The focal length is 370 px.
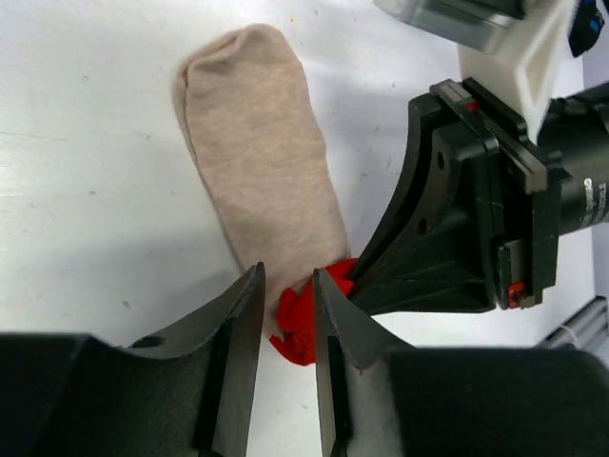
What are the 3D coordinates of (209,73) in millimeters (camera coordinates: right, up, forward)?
(-48, 80, 189)

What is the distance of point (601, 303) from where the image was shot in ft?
2.00

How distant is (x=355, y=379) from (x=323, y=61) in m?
0.23

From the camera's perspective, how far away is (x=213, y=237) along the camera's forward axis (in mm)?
193

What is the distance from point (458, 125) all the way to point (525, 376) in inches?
5.17

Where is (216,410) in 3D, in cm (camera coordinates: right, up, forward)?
(-1.7, -3.5, 7.1)

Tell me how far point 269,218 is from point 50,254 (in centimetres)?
10.7

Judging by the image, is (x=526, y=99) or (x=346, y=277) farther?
(x=346, y=277)

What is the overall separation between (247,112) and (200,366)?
0.17 m

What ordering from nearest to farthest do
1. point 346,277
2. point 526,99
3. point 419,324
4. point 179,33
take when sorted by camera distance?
1. point 526,99
2. point 179,33
3. point 346,277
4. point 419,324

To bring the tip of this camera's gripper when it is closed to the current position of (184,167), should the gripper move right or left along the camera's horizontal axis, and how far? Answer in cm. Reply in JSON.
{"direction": "left", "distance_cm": 5.3}

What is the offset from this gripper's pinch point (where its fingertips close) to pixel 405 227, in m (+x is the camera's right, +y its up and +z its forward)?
(0.055, 0.020, 0.029)

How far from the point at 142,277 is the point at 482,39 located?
0.546 feet

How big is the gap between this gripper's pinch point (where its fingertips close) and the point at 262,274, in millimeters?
14

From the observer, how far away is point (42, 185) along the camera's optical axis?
14.8cm

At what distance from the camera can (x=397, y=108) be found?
0.943 ft

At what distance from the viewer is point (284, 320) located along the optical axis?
0.20 m

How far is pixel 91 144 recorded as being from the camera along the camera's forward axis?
0.521 ft

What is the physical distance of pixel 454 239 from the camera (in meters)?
0.17

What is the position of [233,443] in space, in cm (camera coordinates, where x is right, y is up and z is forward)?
(-1.7, -5.2, 9.1)

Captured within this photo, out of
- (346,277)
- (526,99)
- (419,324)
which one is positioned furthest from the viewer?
(419,324)

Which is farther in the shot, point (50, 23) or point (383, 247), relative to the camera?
point (383, 247)

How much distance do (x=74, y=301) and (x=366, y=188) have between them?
189 mm

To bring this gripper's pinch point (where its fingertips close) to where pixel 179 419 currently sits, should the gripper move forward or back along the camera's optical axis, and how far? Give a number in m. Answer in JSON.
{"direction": "back", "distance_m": 0.091}

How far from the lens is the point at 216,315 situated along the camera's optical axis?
9.3 centimetres

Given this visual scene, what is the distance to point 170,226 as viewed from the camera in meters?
0.18

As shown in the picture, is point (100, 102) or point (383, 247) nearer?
point (100, 102)
